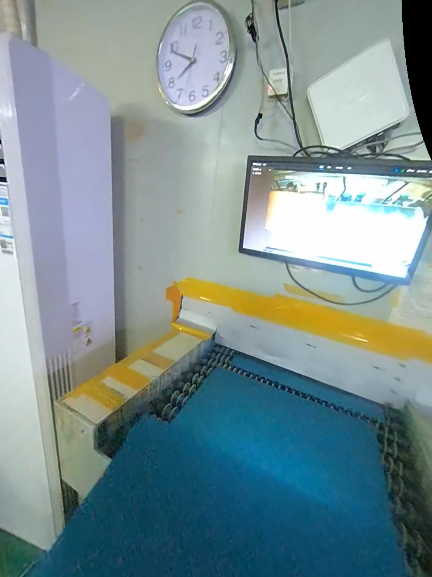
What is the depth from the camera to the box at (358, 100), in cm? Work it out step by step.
Opposite edges: (314, 119), (401, 77)
Physical size parallel to the image plane ≈ 24.4 cm
Apparent size = √((401 − 314)² + (119 − 77)²) = 97 px
Focal length ≈ 250 px
Distance = focal length × physical size ÷ apparent size = 250 × 24.4 ÷ 97 = 62.9 cm
